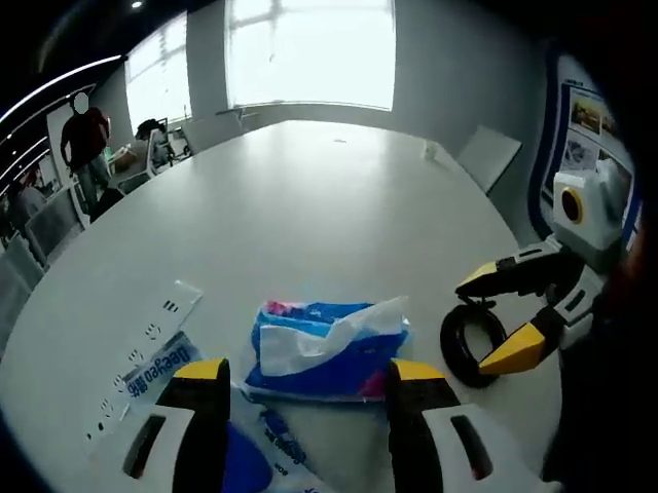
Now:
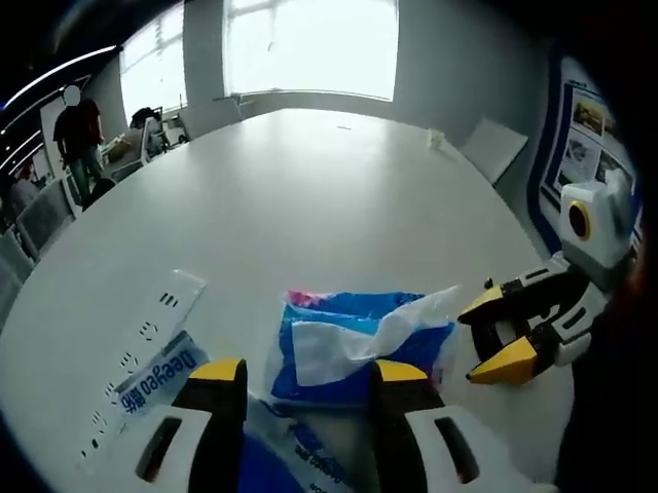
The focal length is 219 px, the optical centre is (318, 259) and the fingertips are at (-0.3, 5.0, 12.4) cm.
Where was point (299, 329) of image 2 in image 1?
[266, 331]
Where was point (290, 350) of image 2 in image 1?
[258, 348]
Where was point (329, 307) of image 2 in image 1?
[300, 314]
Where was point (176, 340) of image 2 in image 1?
[174, 339]
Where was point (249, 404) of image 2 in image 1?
[231, 399]
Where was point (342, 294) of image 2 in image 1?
[314, 304]
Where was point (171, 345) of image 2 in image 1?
[170, 343]
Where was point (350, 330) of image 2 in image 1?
[306, 333]
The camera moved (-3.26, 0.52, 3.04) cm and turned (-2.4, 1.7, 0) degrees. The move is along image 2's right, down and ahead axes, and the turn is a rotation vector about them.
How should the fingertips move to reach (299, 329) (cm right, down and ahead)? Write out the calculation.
Same point in image 1: (266, 331)
Lens distortion: too large to triangulate
Estimated depth ≈ 12.9 cm
Right of the camera ≈ -1.2 cm
Down from the camera ≈ 4.3 cm
Offset = (right, down, depth) − fingertips = (-1.2, 4.3, 12.9) − (-0.3, 5.0, 12.4) = (-0.9, -0.7, 0.5) cm
Would closing now pinch that exact spot? yes
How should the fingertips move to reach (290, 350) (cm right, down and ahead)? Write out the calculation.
Same point in image 1: (258, 348)
Lens distortion: too large to triangulate
Estimated depth ≈ 13.1 cm
Right of the camera ≈ -1.8 cm
Down from the camera ≈ 5.9 cm
Offset = (right, down, depth) − fingertips = (-1.8, 5.9, 13.1) − (-0.3, 5.0, 12.4) = (-1.5, 0.9, 0.7) cm
Would closing now pinch that exact spot? maybe
